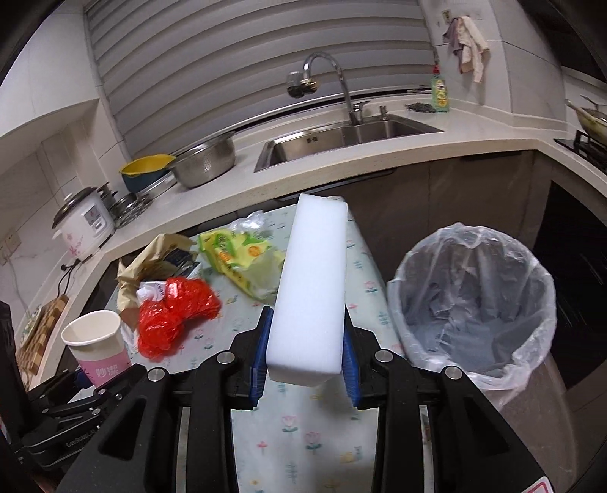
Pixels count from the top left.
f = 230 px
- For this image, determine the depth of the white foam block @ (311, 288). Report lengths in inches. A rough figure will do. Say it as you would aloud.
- four inches
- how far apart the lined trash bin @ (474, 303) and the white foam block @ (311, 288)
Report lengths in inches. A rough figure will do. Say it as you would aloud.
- eighteen inches
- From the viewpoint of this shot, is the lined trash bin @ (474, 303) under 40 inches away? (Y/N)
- Y
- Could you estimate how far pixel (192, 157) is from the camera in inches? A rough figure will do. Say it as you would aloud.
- twenty-four inches
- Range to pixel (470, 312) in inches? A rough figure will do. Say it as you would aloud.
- fifteen inches
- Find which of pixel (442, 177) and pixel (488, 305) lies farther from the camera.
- pixel (442, 177)
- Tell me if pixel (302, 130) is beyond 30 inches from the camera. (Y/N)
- Y
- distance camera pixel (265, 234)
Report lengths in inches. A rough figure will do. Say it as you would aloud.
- nineteen inches
